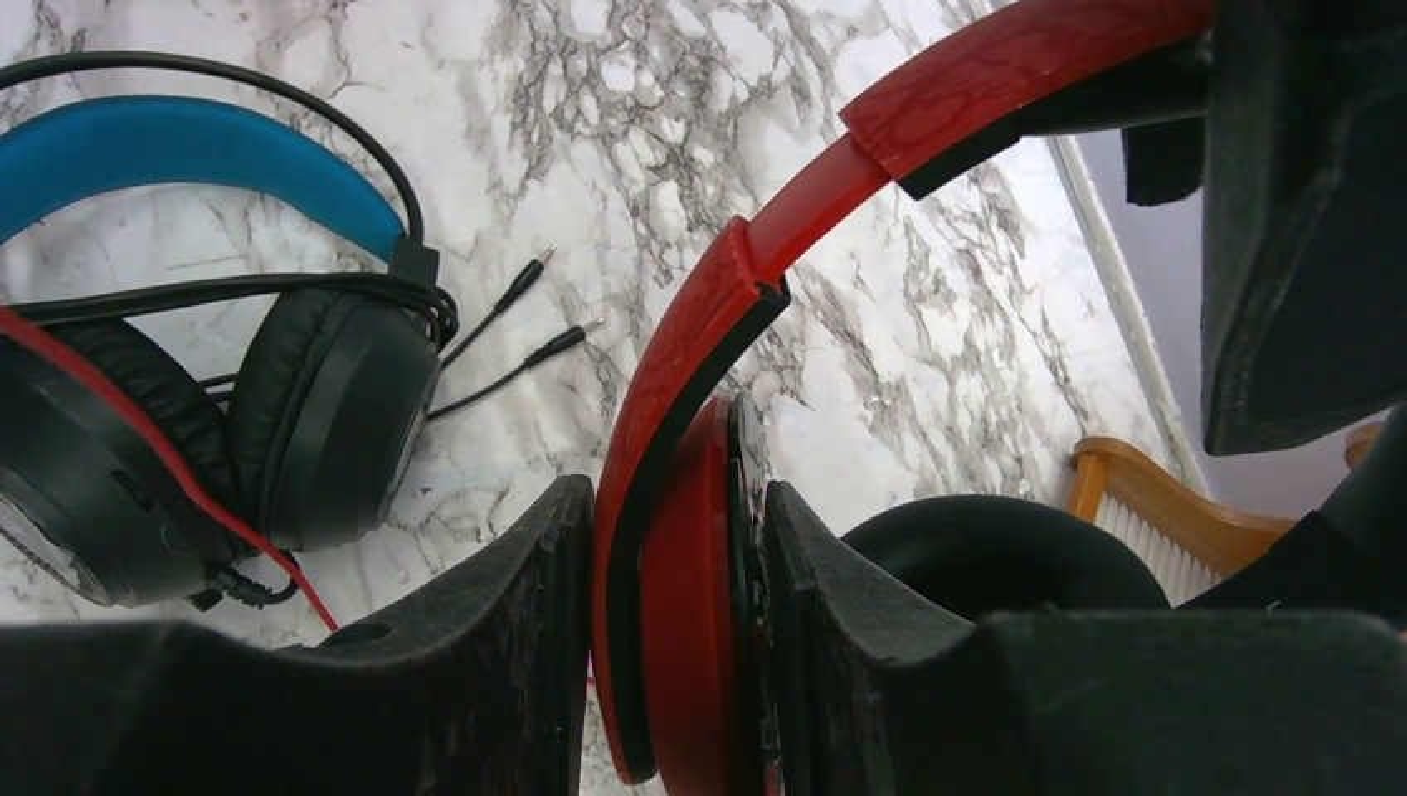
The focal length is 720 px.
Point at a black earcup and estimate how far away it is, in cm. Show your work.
Position in the image: (115, 347)
Endpoints: (146, 412), (186, 372)
Size in pixels = √((186 − 146)² + (412 − 372)²) = 57 px
Actual size ≈ 1.6 cm
Depth = focal length × actual size ÷ size in pixels = 720 × 1.6 ÷ 57 = 20.2 cm
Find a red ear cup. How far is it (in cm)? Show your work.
Position in the image: (701, 737)
Endpoints: (641, 603), (732, 596)
Size in pixels = √((732 − 641)² + (603 − 596)²) = 91 px
Actual size ≈ 1.4 cm
Depth = focal length × actual size ÷ size in pixels = 720 × 1.4 ÷ 91 = 11.1 cm
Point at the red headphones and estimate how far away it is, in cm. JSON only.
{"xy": [949, 108], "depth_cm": 8.1}
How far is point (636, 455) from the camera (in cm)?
10.3
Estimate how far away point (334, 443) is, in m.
0.233
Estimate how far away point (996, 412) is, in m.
0.468
